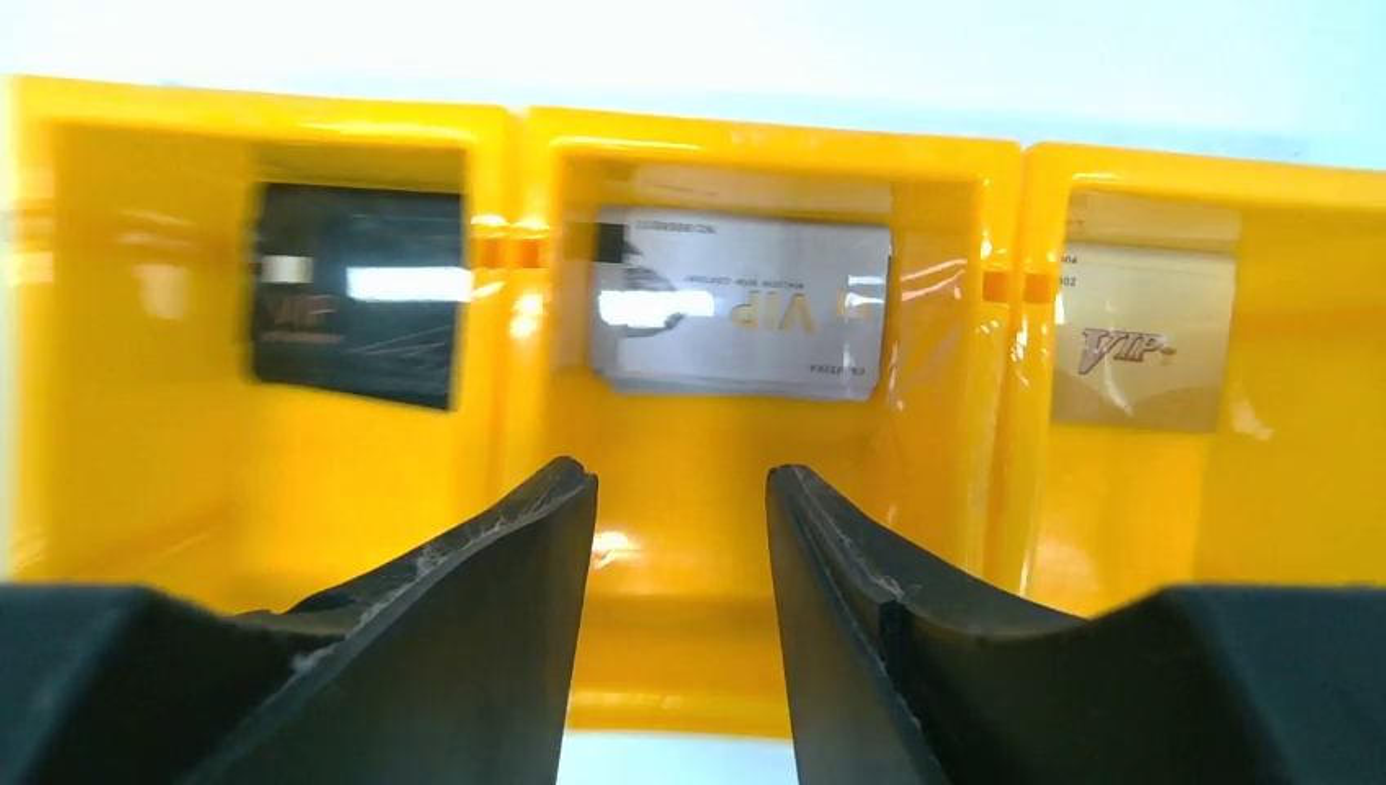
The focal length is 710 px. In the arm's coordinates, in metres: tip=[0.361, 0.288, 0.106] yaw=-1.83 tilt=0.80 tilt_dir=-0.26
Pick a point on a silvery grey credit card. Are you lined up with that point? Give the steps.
Silvery grey credit card: at (737, 303)
Where the gripper would land if it went straight down: (678, 424)
Gap right in the picture ≈ 0.019 m
Gap up in the picture ≈ 0.040 m
Picture right, in the arm's axes = (cos(yaw), sin(yaw)) = (cos(-1.83), sin(-1.83)) = (-0.256, -0.967)
Picture up, in the arm's axes = (-sin(yaw), cos(yaw)) = (0.967, -0.256)
Move = gap right × picture right + gap up × picture up = 0.019 × (-0.256, -0.967) + 0.040 × (0.967, -0.256) = (0.034, -0.029) m
Goal = tip + move = (0.361, 0.288) + (0.034, -0.029) = (0.395, 0.259) m
Distance to move = √(0.034² + (-0.029)²) = 0.045 m
Lined up (within 0.02 m)? 0.045 ≥ 0.02, so no
